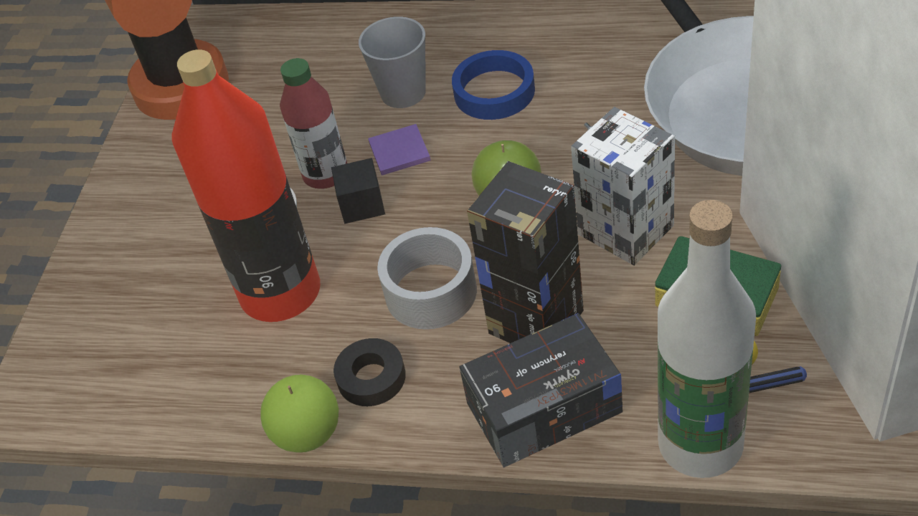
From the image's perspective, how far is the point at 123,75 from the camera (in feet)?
9.884

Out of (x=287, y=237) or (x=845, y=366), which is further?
(x=287, y=237)

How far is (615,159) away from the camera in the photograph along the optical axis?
3.785 feet

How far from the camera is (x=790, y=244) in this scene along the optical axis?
1140 mm

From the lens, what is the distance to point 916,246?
2.896 feet

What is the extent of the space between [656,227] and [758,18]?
25.5cm

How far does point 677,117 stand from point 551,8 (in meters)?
0.261

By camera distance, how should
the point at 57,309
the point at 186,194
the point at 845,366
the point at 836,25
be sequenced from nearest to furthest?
the point at 836,25, the point at 845,366, the point at 57,309, the point at 186,194

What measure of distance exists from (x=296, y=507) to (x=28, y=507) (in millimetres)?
505

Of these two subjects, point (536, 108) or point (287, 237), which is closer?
point (287, 237)

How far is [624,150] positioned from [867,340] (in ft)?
0.948

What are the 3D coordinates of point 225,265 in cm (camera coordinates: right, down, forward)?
(-23.2, 0.7, 120.2)

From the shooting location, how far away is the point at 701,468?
105.4 cm

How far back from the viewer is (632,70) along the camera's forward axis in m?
1.430

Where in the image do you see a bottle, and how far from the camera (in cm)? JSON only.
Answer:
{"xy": [243, 193], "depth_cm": 110.7}

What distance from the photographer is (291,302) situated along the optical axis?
1.231m

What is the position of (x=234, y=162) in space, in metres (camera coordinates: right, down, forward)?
(-0.200, -0.085, 1.078)

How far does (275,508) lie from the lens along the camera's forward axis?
84.41 inches
